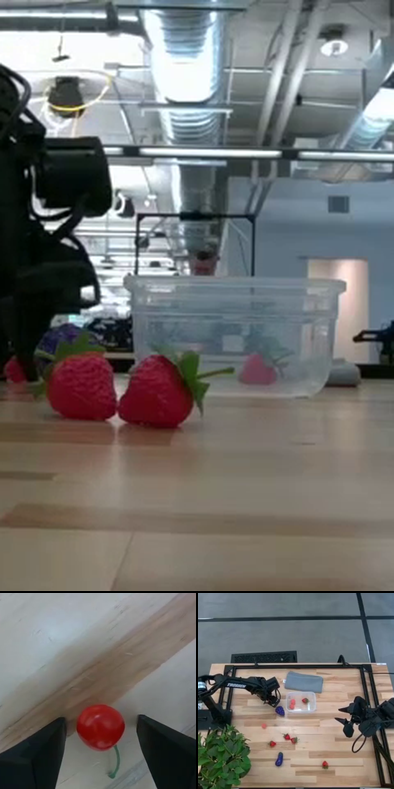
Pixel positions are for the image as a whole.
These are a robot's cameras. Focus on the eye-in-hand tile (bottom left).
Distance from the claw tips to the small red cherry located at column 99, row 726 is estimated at 16 mm.
